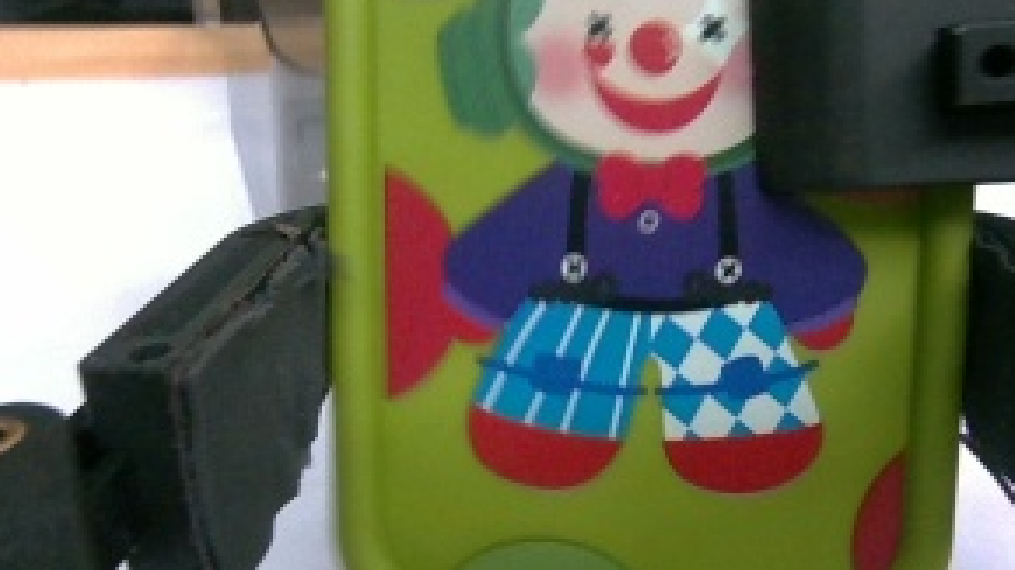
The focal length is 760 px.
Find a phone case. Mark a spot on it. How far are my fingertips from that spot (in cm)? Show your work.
Where the fingertips would meet: pixel (636, 271), depth ≈ 11.2 cm
Phone case: pixel (652, 344), depth ≈ 10.6 cm
Ahead = object depth - fingertip depth = 10.6 - 11.2 = -0.6 cm
Right of the fingertips ≈ 0.2 cm
Down from the fingertips ≈ 1.0 cm
Distance = sqrt(ahead^2 + right^2 + down^2) = sqrt((-0.6)^2 + 0.2^2 + 1.0^2) = 1.2 cm
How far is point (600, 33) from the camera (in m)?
0.10
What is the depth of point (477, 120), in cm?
10.5
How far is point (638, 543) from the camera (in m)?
0.11
